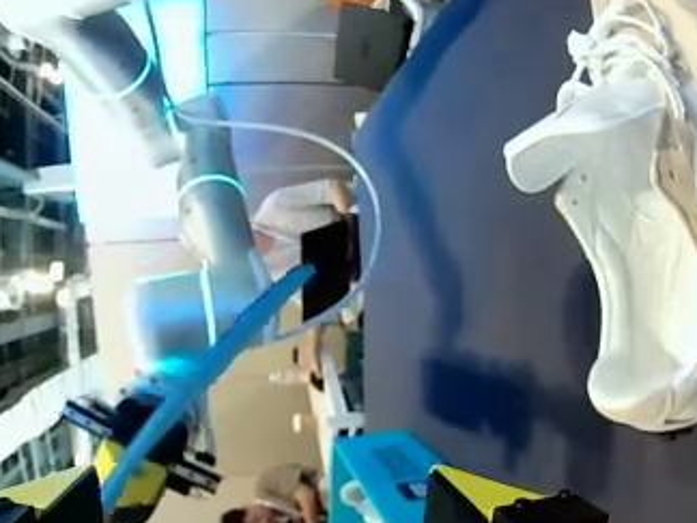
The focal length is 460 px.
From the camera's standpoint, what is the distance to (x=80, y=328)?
5992mm

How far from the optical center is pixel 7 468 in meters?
4.368

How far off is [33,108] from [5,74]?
81.7cm

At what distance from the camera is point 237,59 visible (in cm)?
209.1

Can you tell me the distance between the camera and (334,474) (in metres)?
0.748

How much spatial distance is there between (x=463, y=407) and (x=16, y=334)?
6.592m

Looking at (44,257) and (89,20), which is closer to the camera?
(89,20)

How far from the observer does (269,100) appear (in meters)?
2.158

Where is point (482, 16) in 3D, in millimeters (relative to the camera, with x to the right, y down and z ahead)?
(174, -295, 479)

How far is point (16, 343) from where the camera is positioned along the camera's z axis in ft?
16.823

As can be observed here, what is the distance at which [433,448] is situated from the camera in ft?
2.168

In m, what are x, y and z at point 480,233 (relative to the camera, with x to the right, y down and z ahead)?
(0.164, -0.036, 0.546)

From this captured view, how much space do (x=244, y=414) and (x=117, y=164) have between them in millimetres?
1524

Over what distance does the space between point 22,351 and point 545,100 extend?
700.3cm

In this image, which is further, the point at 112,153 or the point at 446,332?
the point at 112,153

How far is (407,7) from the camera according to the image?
4.761 ft

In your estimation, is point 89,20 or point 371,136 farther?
point 371,136
